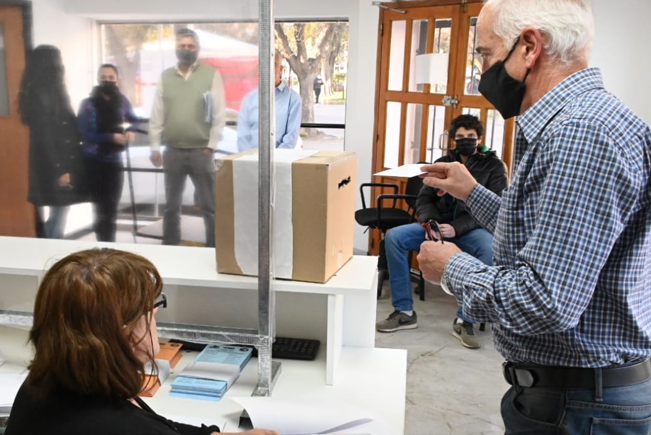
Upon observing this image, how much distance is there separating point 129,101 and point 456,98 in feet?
12.8

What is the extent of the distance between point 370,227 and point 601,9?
6.75ft

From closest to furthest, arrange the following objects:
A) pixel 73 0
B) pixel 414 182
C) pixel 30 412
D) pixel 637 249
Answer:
pixel 30 412
pixel 637 249
pixel 73 0
pixel 414 182

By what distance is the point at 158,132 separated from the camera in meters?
1.83

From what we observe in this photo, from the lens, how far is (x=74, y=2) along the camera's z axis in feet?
5.92

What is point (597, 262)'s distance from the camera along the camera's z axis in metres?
1.19

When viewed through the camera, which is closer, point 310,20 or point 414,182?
point 414,182

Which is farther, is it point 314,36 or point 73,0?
point 314,36

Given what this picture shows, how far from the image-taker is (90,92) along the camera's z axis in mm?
1831

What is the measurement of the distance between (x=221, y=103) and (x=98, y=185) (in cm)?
41

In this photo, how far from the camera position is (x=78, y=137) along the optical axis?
1.86m

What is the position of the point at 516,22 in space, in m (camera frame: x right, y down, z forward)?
(0.34, -0.35, 1.37)

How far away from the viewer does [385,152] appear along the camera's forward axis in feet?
20.1

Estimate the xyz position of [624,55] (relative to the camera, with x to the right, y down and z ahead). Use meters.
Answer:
(1.83, -0.99, 4.70)

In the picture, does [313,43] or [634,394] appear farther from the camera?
[313,43]

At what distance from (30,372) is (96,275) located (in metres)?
0.19

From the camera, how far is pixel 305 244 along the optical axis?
6.04 ft

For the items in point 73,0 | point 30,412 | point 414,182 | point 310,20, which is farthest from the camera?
point 310,20

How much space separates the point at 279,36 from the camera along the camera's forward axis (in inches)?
305

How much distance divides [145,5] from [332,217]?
0.70 meters

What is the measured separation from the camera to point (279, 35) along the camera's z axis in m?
7.74

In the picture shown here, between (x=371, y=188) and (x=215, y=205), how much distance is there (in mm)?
4283

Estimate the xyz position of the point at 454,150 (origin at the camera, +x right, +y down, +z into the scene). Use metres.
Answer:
(0.81, -0.42, 4.70)
